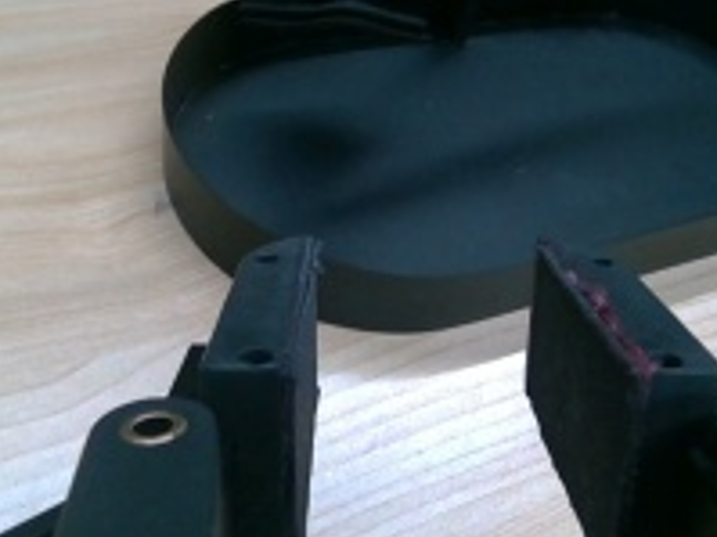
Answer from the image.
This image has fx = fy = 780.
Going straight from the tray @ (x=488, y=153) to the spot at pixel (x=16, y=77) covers 0.183 m.
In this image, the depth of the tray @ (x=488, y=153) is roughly 0.311 m.
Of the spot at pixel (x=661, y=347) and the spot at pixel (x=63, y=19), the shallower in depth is the spot at pixel (x=661, y=347).
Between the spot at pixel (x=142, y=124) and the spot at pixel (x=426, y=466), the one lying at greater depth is the spot at pixel (x=142, y=124).
